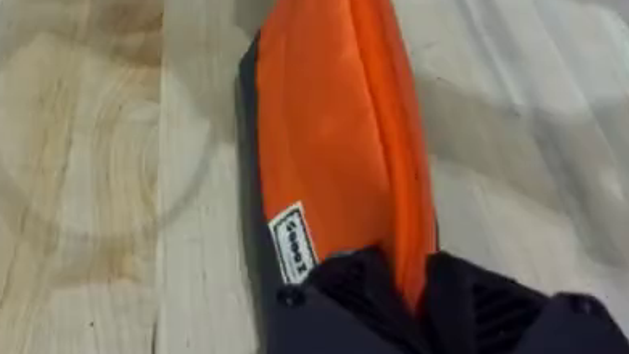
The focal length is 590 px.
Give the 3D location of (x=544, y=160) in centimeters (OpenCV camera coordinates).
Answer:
(13.8, -0.9, 37.1)

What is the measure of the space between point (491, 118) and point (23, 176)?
0.28 meters

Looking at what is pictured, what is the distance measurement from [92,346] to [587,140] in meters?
0.32

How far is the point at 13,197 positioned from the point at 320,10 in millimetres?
169

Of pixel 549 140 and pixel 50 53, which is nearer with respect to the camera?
pixel 50 53

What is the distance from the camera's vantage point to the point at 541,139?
0.38 m

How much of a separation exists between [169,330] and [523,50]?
12.80 inches

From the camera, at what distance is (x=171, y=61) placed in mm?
356

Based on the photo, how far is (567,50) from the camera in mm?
452

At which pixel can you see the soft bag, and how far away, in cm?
[341,116], 22.7 cm

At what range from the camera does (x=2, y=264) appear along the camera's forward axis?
249 mm

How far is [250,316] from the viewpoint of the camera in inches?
10.26

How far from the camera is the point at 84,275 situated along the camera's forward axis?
0.26 m

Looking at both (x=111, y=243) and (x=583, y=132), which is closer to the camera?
(x=111, y=243)

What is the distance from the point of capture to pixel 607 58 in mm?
456

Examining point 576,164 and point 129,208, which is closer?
point 129,208

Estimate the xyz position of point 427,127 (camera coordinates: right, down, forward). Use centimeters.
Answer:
(6.7, -2.9, 36.7)

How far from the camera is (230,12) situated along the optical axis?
1.309 feet
